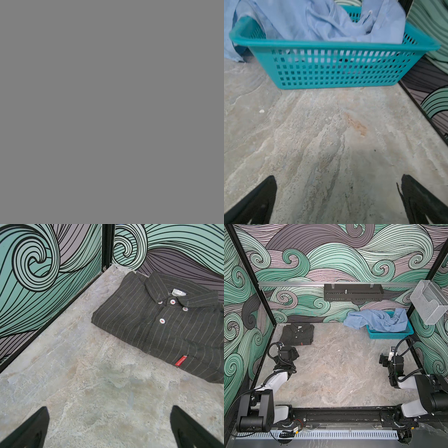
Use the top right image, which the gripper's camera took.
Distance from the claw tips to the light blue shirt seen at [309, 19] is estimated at 33.4 cm.
